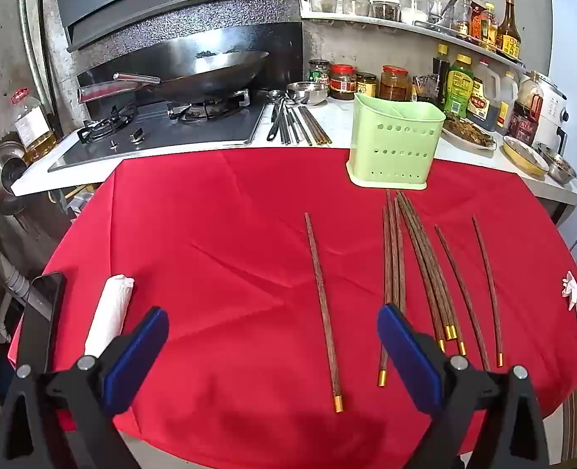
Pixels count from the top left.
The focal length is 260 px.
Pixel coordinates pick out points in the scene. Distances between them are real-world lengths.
**Now find how far pixel (432, 291) is from pixel (129, 382).**
30.1 cm.

**Tell me whether pixel (220, 431) is closer to the camera than pixel (129, 382).**
No.

**how far is it pixel (220, 431) to pixel (191, 103)**
73.1 cm.

**Say the depth of pixel (310, 241).**
32.3 cm.

**Find out if pixel (230, 262) is farther than 43 cm from the camera**
No.

**camera to pixel (432, 291) distance pls**
26.5 cm.

